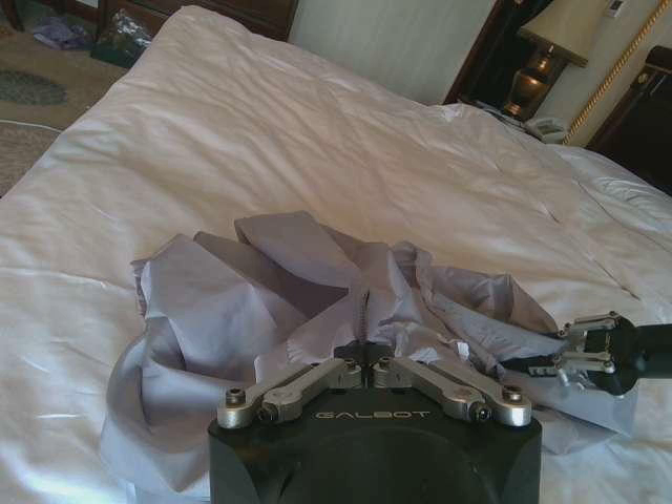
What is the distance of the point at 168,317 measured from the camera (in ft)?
0.971

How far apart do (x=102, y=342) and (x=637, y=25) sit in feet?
9.455

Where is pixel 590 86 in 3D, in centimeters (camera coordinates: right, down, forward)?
(146.1, -98.6, 237.6)

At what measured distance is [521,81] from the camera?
247.3 cm

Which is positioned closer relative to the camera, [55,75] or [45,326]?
[45,326]

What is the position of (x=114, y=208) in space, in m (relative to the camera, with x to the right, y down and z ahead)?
(-0.237, -0.052, 0.438)

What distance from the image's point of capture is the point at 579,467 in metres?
0.422

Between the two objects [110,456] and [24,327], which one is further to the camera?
[24,327]

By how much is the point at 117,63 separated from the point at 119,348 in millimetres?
2757

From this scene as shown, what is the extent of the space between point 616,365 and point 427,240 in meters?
0.387

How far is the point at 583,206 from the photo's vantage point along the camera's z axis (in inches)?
43.22

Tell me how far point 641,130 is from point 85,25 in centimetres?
347.4

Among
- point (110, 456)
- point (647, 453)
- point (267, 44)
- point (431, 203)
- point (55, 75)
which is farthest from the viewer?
point (55, 75)

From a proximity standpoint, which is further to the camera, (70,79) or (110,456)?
(70,79)

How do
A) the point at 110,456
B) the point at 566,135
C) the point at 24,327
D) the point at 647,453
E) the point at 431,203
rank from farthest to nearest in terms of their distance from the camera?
the point at 566,135 > the point at 431,203 > the point at 647,453 > the point at 24,327 > the point at 110,456

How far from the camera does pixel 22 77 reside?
1.925 metres

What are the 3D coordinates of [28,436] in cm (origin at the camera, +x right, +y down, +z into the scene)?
(-18.3, 10.6, 24.4)

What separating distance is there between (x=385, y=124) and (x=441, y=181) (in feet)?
1.128

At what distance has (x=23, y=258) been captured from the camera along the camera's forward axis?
1.121 feet

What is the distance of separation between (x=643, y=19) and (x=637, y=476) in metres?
2.609

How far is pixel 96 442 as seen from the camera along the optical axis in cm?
26.0

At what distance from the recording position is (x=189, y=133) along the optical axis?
65.0 cm

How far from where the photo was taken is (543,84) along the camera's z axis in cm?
245.7
